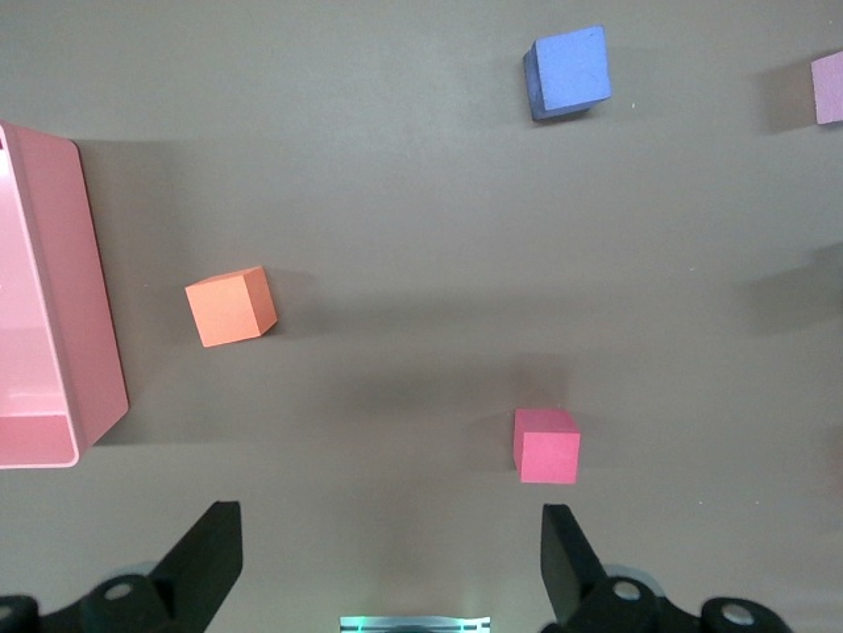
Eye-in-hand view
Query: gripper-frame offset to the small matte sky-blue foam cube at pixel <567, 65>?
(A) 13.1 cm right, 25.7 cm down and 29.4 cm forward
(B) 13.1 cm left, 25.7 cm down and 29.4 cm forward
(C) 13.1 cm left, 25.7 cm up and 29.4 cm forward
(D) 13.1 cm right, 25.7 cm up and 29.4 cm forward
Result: (D) 13.1 cm right, 25.7 cm up and 29.4 cm forward
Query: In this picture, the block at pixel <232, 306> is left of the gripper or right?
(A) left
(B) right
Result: (A) left
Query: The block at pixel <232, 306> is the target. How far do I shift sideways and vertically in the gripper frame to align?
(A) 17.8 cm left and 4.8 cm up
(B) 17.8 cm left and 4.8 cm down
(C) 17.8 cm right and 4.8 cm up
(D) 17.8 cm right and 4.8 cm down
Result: (A) 17.8 cm left and 4.8 cm up
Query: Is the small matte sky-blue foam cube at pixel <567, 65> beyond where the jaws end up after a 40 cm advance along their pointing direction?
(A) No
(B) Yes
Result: (A) No
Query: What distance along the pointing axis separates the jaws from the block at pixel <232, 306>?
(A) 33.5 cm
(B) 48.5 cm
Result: (A) 33.5 cm
